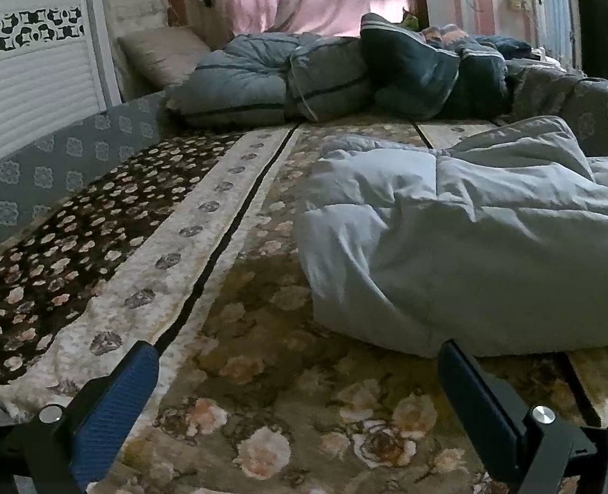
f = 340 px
the spot at 419,271 z distance from camera	0.272 m.
can see the bed	Yes.
